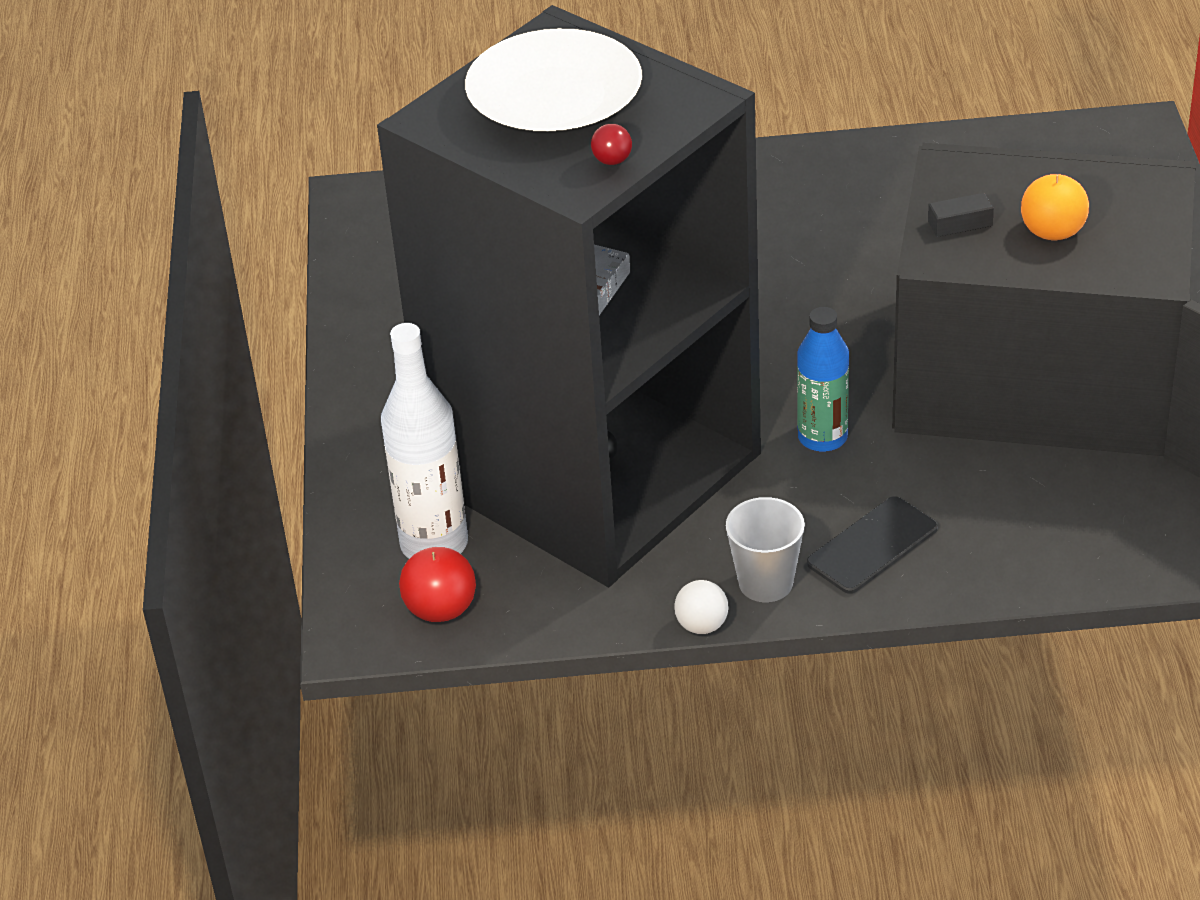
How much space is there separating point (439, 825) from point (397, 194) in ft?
4.176

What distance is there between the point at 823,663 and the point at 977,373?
1041 mm

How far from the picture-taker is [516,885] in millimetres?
3551

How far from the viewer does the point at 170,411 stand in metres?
2.829

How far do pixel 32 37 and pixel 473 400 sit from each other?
8.918ft

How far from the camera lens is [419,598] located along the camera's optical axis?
272.2 cm

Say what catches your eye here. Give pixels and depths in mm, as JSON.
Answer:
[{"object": "ball", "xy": [611, 144], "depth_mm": 2493}, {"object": "plate", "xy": [553, 79], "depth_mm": 2626}]

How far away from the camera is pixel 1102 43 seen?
4.950 m

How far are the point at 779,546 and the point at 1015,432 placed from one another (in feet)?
1.079

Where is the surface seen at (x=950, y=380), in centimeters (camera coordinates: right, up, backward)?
(39.0, 7.7, -287.8)

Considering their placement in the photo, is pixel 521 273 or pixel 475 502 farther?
pixel 475 502

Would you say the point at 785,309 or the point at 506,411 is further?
the point at 785,309

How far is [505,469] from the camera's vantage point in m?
2.797

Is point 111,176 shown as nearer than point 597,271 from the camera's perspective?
No

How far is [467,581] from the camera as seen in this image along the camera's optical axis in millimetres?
2734

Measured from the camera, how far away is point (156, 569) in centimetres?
265.0

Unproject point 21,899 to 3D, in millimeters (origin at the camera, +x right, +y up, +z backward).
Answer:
(-801, -623, -3580)

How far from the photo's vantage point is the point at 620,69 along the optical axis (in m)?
2.614
